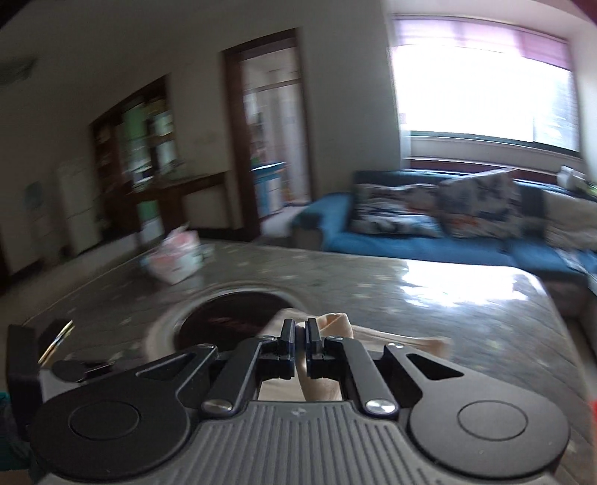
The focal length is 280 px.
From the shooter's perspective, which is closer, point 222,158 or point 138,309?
point 138,309

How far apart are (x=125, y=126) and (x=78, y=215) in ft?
5.188

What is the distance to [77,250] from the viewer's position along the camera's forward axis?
3.189 meters

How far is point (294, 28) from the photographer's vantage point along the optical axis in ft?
5.771

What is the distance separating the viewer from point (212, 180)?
2.521 metres

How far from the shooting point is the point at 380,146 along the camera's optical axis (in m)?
1.968

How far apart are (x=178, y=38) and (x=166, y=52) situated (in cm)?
23.7

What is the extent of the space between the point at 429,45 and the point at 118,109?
399.4 centimetres

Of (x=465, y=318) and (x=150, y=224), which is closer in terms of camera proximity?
(x=465, y=318)

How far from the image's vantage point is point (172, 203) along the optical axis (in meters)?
2.459

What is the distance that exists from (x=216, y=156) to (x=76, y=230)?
258.9cm

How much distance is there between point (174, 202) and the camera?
2.451 m

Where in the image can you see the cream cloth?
(331,324)

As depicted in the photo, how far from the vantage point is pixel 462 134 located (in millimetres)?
2204

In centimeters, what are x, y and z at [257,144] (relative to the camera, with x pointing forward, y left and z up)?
(383.2, 58.6, 168.2)

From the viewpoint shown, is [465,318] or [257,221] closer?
[465,318]

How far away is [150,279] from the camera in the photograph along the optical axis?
0.657 m

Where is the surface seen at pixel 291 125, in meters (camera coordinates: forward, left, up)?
(4.218, 0.101, 2.188)
